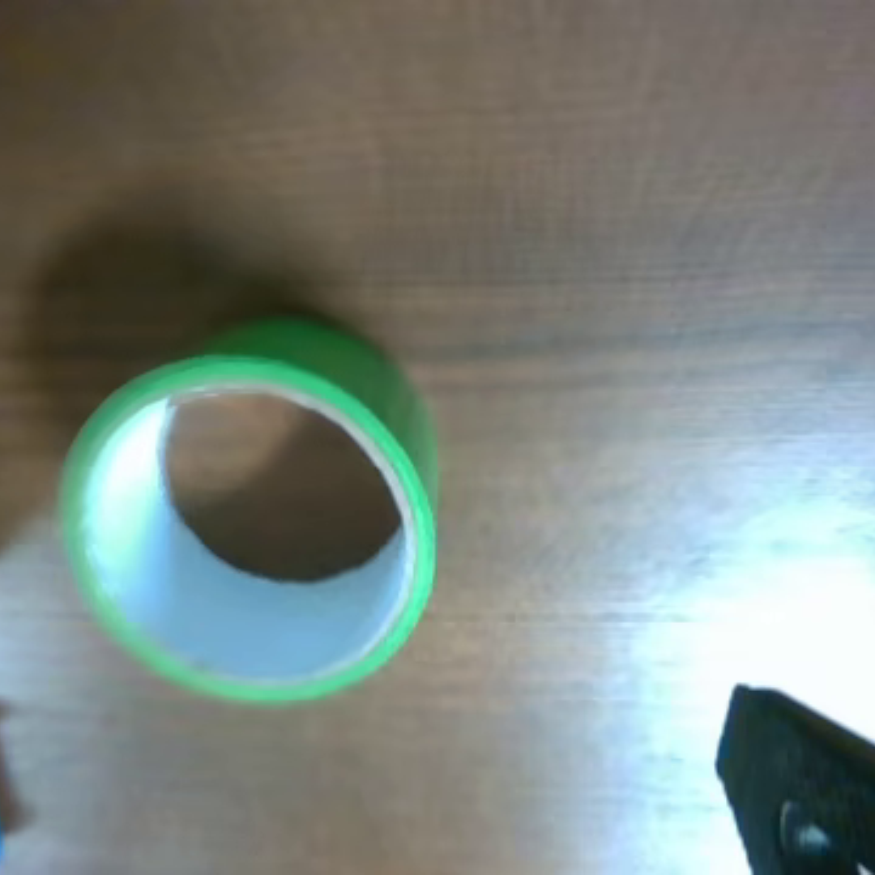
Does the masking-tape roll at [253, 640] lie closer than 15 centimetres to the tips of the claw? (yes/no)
yes
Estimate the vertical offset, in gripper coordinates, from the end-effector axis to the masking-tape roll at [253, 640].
down by 6.5 centimetres
